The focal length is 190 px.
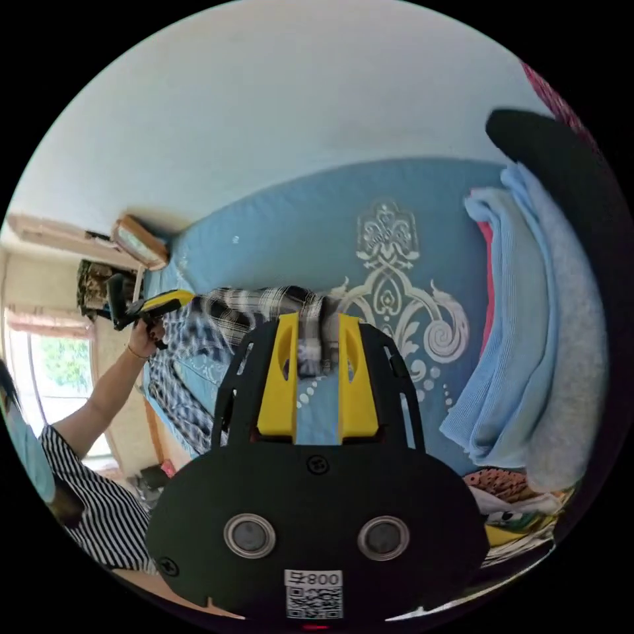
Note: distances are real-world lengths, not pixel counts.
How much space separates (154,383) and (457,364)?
1.341 metres

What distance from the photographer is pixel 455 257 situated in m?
0.256

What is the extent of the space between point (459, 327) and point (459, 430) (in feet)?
0.526

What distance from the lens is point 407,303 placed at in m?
0.291

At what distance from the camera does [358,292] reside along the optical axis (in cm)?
32.9

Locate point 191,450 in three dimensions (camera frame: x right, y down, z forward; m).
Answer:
(-0.556, 0.551, 0.601)

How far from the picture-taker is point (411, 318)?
28.7cm

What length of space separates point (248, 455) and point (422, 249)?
1.169ft

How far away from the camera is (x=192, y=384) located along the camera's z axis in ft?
1.915

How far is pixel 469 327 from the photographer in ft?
0.799

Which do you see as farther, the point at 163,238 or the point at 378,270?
the point at 163,238

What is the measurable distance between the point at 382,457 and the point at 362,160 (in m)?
0.526

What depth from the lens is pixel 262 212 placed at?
453mm

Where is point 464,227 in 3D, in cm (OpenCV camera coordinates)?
(26.5, -17.7, 24.6)

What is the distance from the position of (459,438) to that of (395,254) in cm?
30.3

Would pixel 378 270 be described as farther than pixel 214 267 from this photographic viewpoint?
No

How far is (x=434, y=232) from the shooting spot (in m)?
0.271

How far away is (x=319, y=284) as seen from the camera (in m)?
0.365

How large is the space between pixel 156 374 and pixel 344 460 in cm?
119.1

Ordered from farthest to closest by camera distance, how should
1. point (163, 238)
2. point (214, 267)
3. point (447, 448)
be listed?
point (163, 238)
point (214, 267)
point (447, 448)

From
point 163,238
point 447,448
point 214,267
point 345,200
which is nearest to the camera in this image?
point 447,448

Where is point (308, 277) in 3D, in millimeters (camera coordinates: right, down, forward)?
(-20, -99, 377)

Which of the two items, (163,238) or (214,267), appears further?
(163,238)
